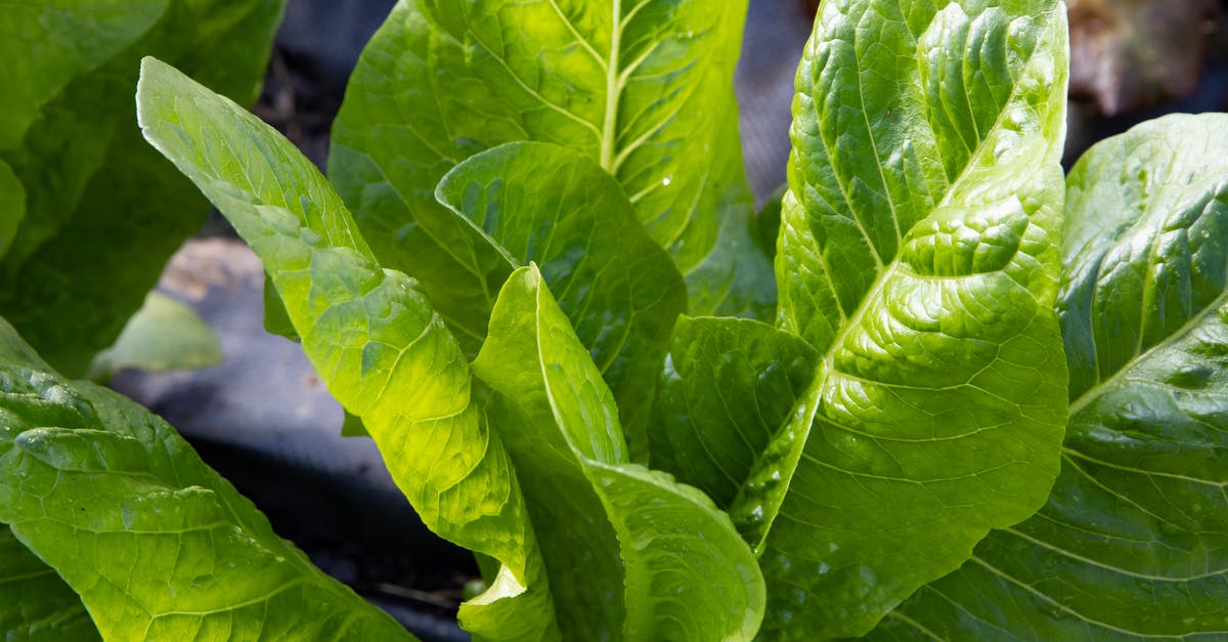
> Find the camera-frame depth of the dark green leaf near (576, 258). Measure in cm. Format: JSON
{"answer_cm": 44.3}
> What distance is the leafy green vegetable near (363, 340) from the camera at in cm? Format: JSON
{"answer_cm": 35.6}
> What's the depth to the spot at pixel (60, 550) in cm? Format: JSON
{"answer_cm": 37.7}
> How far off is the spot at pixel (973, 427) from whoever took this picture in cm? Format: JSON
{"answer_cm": 38.2}
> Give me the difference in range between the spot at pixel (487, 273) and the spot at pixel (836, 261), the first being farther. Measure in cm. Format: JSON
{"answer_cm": 6.9}
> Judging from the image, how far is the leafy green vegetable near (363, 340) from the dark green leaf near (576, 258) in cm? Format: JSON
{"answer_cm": 10.0}
